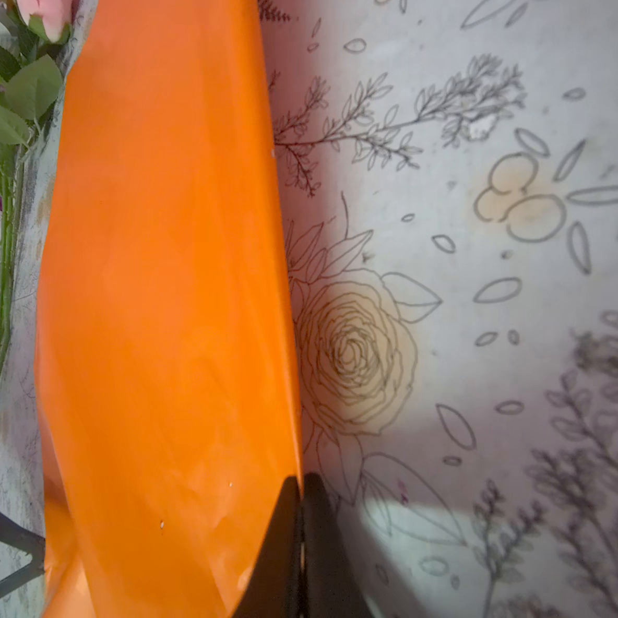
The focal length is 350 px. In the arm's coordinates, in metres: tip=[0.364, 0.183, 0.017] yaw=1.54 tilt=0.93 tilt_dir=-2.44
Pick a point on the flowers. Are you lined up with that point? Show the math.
Flowers: at (14, 89)
Going straight down, the gripper lands at: (313, 491)
Offset right in the picture ≈ -0.317 m
Offset up in the picture ≈ 0.266 m
Picture right, in the arm's axes = (cos(yaw), sin(yaw)) = (cos(1.54), sin(1.54)) = (0.031, 1.000)
Picture up, in the arm's axes = (-sin(yaw), cos(yaw)) = (-1.000, 0.031)
Move = offset right × picture right + offset up × picture up = -0.317 × (0.031, 1.000) + 0.266 × (-1.000, 0.031) = (-0.276, -0.309) m
Target = tip + move = (0.364, 0.183) + (-0.276, -0.309) = (0.088, -0.126) m
Length of the move = √((-0.276)² + (-0.309)²) = 0.414 m
Lined up (within 0.02 m)? 0.414 ≥ 0.02, so no
